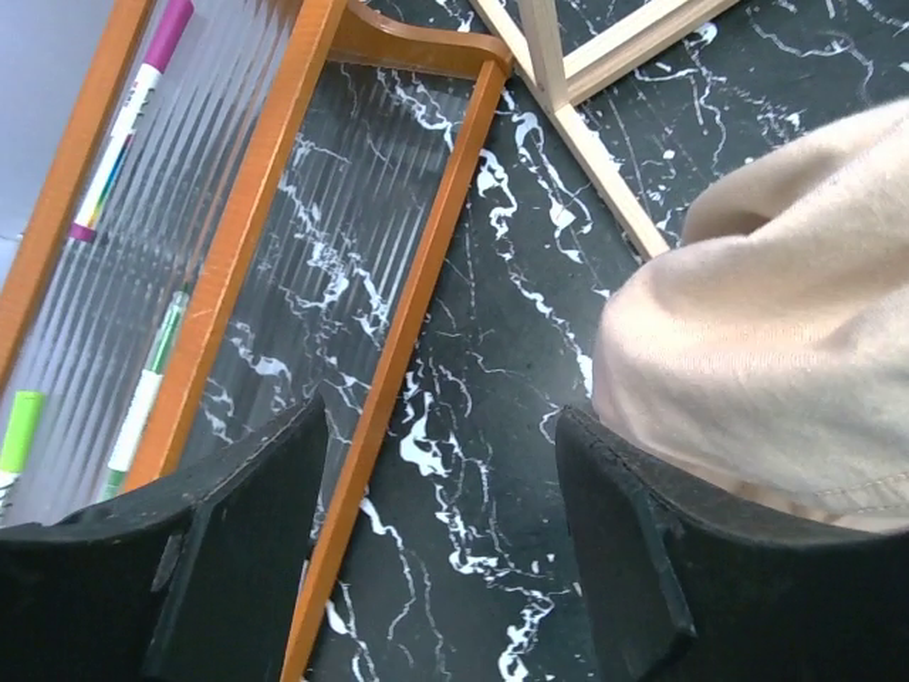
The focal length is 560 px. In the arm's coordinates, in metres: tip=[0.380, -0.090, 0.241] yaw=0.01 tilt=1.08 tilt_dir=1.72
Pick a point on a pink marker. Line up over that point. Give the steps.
Pink marker: at (95, 199)
Spot straight below the gripper: (535, 436)
Error right in the image ≈ -0.209 m
Error up in the image ≈ 0.120 m
Image right, in the arm's axes = (cos(yaw), sin(yaw)) = (cos(0.01), sin(0.01)) = (1.000, 0.010)
Image up, in the arm's axes = (-sin(yaw), cos(yaw)) = (-0.010, 1.000)
Move = error right × image right + error up × image up = -0.209 × (1.000, 0.010) + 0.120 × (-0.010, 1.000) = (-0.210, 0.118) m
New position = tip + move = (0.380, -0.090) + (-0.210, 0.118) = (0.170, 0.028) m
Distance to move = √((-0.210)² + 0.118²) = 0.241 m
Lined up already (within 0.02 m)? 0.241 ≥ 0.02, so no
